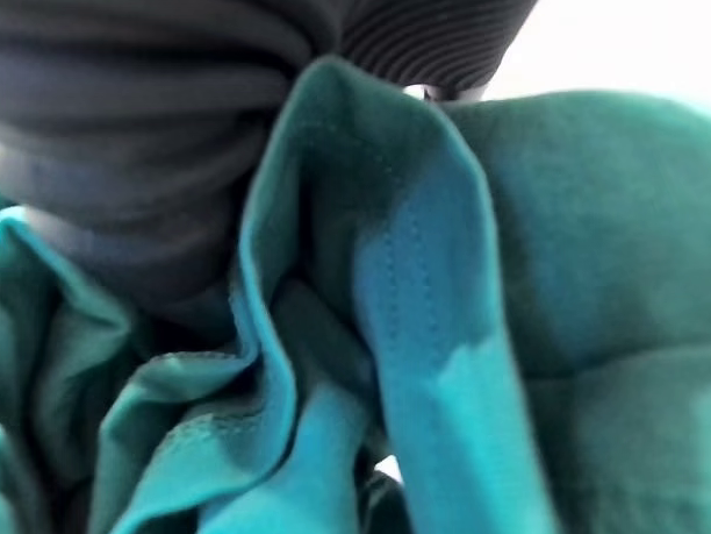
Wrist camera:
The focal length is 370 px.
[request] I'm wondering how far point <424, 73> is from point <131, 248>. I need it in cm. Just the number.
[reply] 8.3
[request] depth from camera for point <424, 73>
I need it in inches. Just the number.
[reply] 3.9
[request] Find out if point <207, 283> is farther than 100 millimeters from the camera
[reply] no
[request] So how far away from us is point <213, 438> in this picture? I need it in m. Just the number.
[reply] 0.059
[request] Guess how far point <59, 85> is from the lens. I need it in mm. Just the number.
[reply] 55
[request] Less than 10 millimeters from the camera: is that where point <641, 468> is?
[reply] no
